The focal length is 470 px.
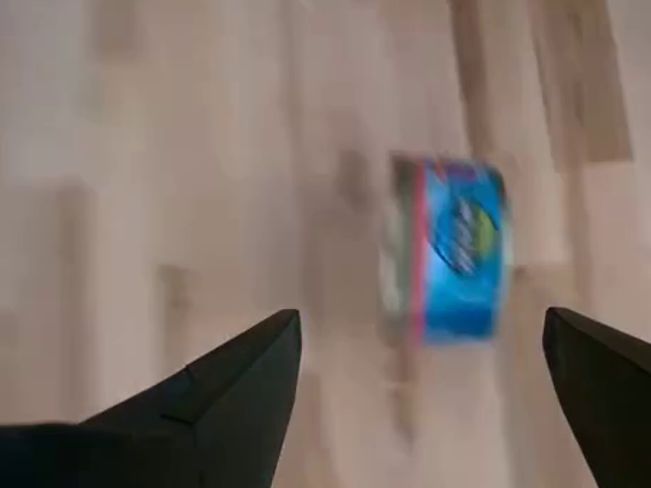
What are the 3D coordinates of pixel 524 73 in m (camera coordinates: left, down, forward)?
(-0.111, -0.095, 0.246)

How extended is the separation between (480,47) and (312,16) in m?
0.10

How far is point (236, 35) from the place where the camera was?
11.06 inches

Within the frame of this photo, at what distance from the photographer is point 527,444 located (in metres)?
0.22

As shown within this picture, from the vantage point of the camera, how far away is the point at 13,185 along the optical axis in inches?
11.59

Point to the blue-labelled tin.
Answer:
(451,269)

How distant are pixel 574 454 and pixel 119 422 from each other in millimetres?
233

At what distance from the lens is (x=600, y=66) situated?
0.24 m

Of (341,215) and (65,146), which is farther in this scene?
(65,146)

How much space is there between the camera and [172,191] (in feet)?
0.90

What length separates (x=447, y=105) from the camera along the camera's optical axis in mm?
252

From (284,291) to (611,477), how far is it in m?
0.20

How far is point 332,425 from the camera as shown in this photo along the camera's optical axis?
242 mm

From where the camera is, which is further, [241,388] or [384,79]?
[384,79]

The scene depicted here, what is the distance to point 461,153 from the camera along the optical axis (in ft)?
0.81

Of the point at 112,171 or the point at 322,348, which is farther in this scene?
the point at 112,171

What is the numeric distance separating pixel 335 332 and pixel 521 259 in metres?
0.11

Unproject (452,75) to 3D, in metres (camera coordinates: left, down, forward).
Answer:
(-0.072, -0.095, 0.254)
